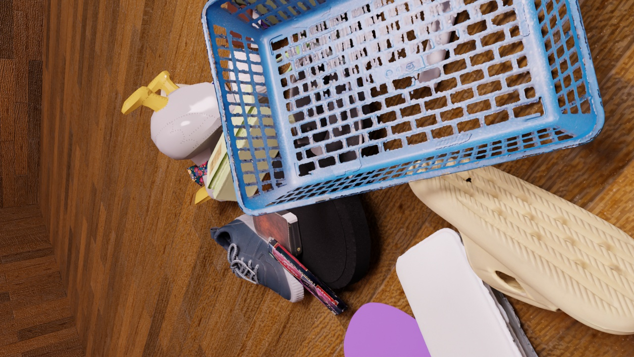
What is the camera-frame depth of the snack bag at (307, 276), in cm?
70.0
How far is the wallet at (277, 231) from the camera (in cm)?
74.3
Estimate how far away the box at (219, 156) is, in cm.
72.1
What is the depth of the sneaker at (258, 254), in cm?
81.0
